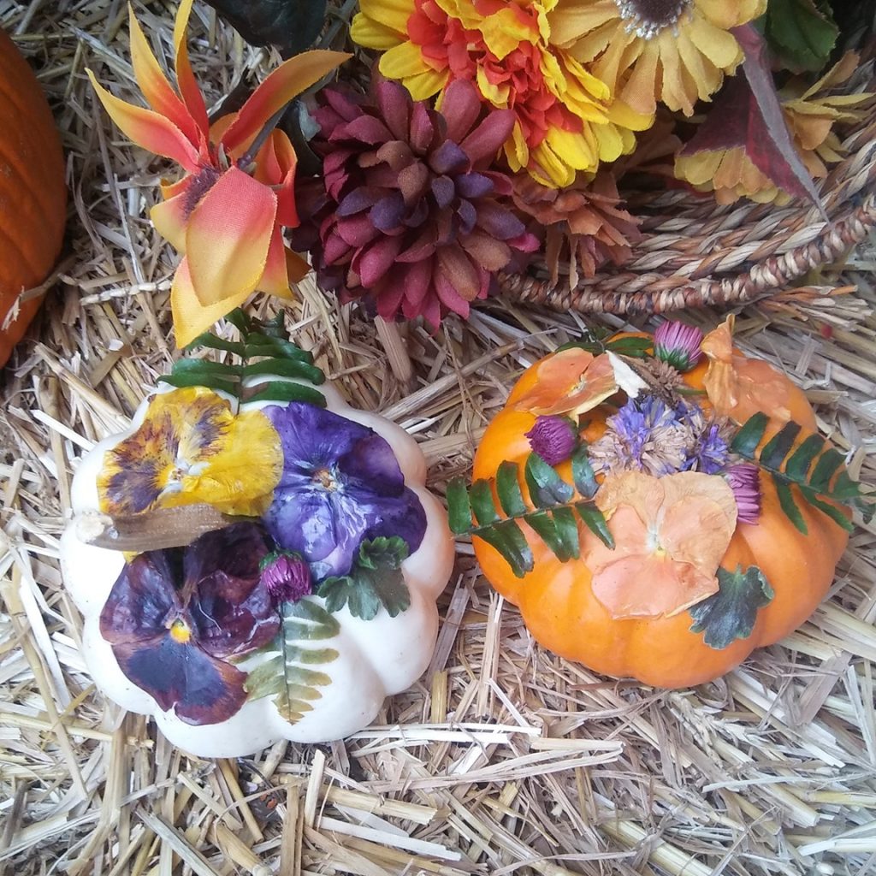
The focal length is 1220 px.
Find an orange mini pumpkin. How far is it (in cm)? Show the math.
Pixel: (662, 523)
Edges: (452, 509), (848, 526)
Size in the image = sqrt((848 - 452)^2 + (526 - 509)^2) = 396 px
Physical size ≈ 9.4 cm
Distance from the camera = focal length * physical size / size in the image = 1220 * 9.4 / 396 = 29.0 cm
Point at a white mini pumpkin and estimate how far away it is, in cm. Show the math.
Pixel: (299, 632)
Edges: (81, 612), (436, 624)
Size in the image = sqrt((436 - 81)^2 + (624 - 612)^2) = 355 px
Physical size ≈ 8.7 cm
Distance from the camera = focal length * physical size / size in the image = 1220 * 8.7 / 355 = 29.9 cm
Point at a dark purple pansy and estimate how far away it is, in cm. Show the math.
Pixel: (192, 621)
Edges: (160, 705), (232, 524)
Size in the image = sqrt((232 - 160)^2 + (705 - 524)^2) = 195 px
Physical size ≈ 4.5 cm
Distance from the camera = focal length * physical size / size in the image = 1220 * 4.5 / 195 = 28.2 cm
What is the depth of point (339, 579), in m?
0.29
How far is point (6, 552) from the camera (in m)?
0.35
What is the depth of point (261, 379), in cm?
30.4
